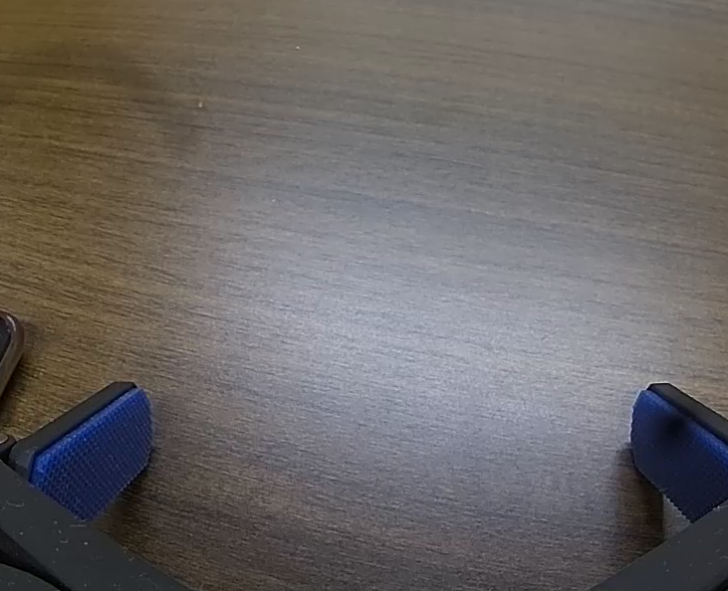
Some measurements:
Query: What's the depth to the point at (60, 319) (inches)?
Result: 6.9 inches.
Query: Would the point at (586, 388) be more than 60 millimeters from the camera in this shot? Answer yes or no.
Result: Yes.
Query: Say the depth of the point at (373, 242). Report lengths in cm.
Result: 19.5 centimeters.
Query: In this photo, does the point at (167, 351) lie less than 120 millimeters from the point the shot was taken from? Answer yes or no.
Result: No.
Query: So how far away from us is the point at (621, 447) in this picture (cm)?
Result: 14.7 centimeters.
